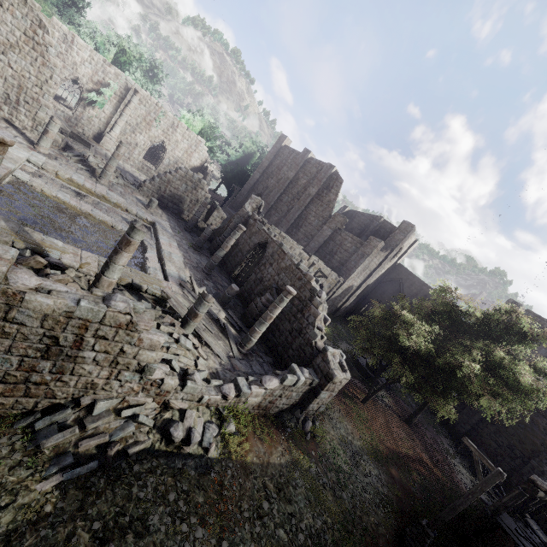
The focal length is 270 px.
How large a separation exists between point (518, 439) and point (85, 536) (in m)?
30.5

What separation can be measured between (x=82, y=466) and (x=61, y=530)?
110 centimetres

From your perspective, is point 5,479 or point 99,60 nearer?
point 5,479

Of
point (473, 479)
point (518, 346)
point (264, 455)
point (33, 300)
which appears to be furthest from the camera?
point (473, 479)

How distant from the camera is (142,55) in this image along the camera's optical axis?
28062mm

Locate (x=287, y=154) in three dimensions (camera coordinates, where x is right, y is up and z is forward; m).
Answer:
(1.87, 15.78, 36.19)

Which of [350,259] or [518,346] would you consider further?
[350,259]

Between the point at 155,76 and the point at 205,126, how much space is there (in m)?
10.1

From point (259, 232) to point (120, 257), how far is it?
12.8 metres

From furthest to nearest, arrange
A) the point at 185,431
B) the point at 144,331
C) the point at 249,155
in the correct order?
the point at 249,155 > the point at 185,431 > the point at 144,331

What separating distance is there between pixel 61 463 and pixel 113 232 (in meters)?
11.6

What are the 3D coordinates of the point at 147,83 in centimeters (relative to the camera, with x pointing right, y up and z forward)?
(-1299, 1960, 2819)

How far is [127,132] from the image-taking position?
92.8ft

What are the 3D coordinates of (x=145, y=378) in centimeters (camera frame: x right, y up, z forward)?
(-357, -292, 763)

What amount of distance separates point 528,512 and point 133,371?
2318 centimetres

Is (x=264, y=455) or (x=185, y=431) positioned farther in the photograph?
(x=264, y=455)

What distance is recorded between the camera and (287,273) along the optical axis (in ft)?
55.4

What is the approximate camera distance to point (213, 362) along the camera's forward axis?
1124cm

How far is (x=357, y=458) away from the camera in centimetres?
1349

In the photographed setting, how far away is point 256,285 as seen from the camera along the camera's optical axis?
59.9 ft

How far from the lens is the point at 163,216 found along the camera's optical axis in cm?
2238

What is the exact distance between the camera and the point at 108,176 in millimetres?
18938

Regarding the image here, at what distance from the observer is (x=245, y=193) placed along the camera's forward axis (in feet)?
125
